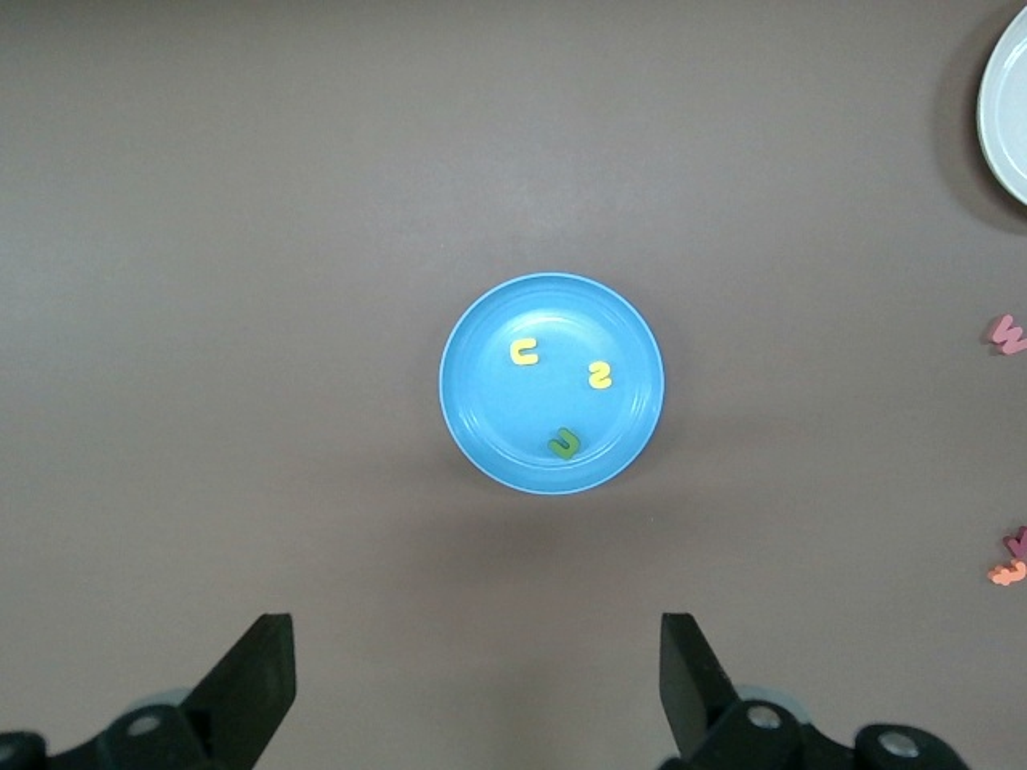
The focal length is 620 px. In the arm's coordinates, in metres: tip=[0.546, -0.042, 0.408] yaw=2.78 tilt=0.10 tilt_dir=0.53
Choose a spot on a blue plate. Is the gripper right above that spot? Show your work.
Blue plate: pixel (551, 376)
Where the gripper would land: (535, 385)
Error right in the picture ≈ 0.014 m
Error up in the picture ≈ 0.008 m
Picture right, in the arm's axes = (cos(yaw), sin(yaw)) = (cos(2.78), sin(2.78)) = (-0.935, 0.354)
Picture up, in the arm's axes = (-sin(yaw), cos(yaw)) = (-0.354, -0.935)
Move = error right · picture right + error up · picture up = 0.014 · (-0.935, 0.354) + 0.008 · (-0.354, -0.935) = (-0.016, -0.003) m
Goal = tip + move = (0.546, -0.042) + (-0.016, -0.003) = (0.530, -0.045) m
Distance to move = √((-0.016)² + (-0.003)²) = 0.016 m
Lined up (within 0.02 m)? 0.016 < 0.02, so yes
